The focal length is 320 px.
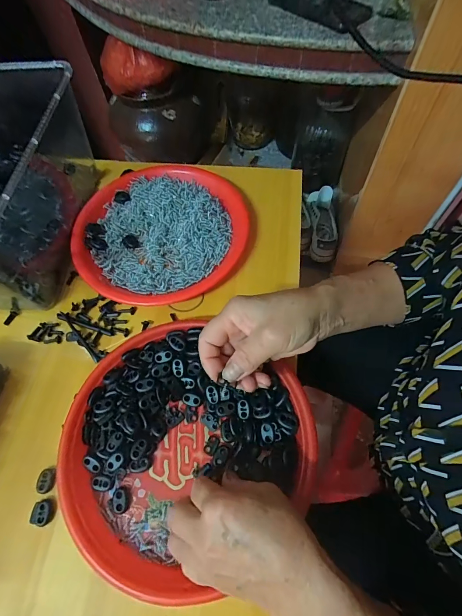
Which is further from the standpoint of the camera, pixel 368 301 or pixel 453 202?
pixel 453 202

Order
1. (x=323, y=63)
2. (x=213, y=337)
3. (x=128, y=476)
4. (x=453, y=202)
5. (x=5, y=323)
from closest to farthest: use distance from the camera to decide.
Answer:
(x=213, y=337) < (x=128, y=476) < (x=5, y=323) < (x=323, y=63) < (x=453, y=202)

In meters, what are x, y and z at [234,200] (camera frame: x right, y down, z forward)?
(0.005, -0.152, 0.452)

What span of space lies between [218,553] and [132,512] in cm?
11.8

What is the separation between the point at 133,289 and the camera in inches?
15.44

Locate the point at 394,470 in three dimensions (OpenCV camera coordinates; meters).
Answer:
(0.173, 0.172, 0.338)

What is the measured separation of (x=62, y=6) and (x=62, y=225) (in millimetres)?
684

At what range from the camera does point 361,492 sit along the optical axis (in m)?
0.55

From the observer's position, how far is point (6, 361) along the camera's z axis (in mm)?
378

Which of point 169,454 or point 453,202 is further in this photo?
point 453,202

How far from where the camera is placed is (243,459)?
311 millimetres

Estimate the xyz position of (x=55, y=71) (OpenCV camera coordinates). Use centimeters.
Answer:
(-21.2, -28.5, 38.6)

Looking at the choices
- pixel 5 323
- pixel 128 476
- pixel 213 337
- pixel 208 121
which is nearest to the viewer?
pixel 213 337

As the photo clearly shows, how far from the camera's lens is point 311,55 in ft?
1.69

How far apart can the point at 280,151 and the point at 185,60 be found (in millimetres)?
684

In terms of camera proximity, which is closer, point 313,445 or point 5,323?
point 313,445

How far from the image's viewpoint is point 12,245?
0.38m

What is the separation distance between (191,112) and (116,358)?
88.3cm

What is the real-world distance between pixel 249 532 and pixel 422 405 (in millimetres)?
165

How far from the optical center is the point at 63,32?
0.80 metres

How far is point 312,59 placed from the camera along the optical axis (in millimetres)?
518

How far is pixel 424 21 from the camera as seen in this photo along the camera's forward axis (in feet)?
1.59

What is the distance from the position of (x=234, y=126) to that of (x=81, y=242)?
84.5 cm
